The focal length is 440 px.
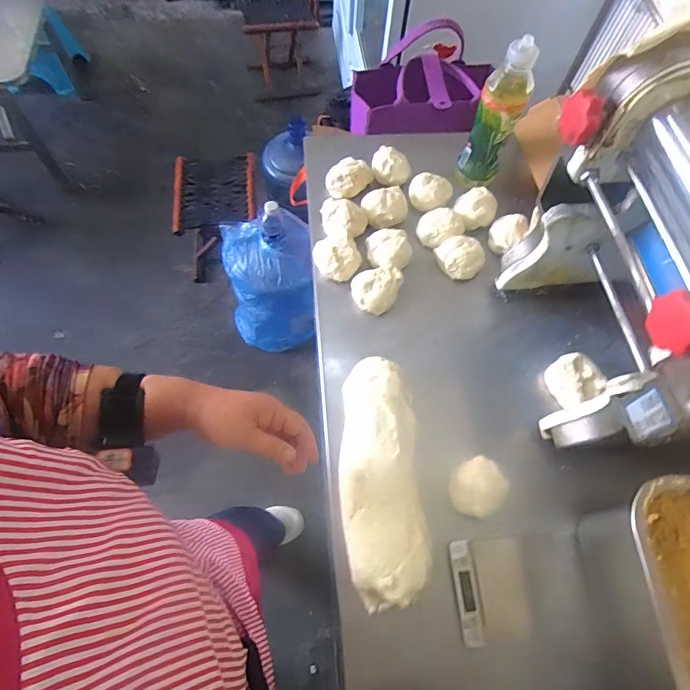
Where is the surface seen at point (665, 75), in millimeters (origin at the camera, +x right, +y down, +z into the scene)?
(259, -218, 352)

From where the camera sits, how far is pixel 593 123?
0.382 metres

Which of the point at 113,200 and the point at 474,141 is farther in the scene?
the point at 113,200

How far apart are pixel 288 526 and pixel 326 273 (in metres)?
0.839

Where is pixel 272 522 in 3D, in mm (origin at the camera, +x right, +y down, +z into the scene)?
(-202, 498, 1219)

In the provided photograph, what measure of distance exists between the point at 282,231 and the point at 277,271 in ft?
0.348

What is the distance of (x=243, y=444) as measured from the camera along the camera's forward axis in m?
0.416

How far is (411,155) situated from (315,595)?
1098 millimetres

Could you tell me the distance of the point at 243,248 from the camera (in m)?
1.189

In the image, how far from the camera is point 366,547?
0.475m

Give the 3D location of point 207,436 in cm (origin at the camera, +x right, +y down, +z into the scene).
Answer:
(-12.9, 8.6, 41.1)

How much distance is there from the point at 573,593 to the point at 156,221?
1.759 metres

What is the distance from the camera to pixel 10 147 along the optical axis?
147.2 centimetres

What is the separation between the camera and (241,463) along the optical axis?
4.444 ft

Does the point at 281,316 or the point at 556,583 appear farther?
the point at 281,316

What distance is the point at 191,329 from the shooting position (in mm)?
1551

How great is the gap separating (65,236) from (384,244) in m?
1.488

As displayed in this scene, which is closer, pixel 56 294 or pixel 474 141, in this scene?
pixel 474 141

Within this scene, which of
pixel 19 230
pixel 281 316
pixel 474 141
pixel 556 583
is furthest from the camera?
pixel 19 230

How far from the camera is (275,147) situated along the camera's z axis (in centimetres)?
145.1

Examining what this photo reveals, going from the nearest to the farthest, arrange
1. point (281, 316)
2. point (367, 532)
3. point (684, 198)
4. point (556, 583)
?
1. point (684, 198)
2. point (367, 532)
3. point (556, 583)
4. point (281, 316)

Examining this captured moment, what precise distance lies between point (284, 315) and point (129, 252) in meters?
0.764

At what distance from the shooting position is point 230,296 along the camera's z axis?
1.560 m
